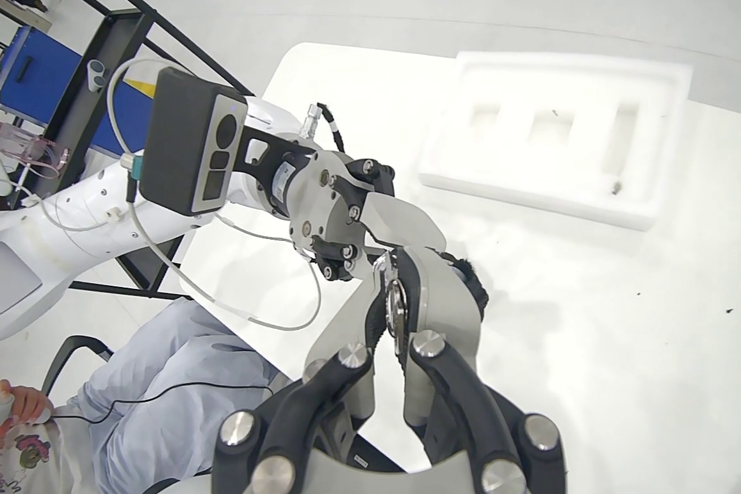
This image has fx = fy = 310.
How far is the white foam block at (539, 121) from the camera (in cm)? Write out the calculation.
Actual size ≈ 29.8 cm
Opposite edges: (446, 102), (674, 150)
Size in the image = √((674 - 446)² + (150 - 102)²) = 233 px
Depth = focal length · actual size / size in the image = 310 · 29.8 / 233 = 39.6 cm
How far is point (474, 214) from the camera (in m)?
0.446
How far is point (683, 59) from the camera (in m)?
0.880
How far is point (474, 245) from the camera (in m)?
0.436
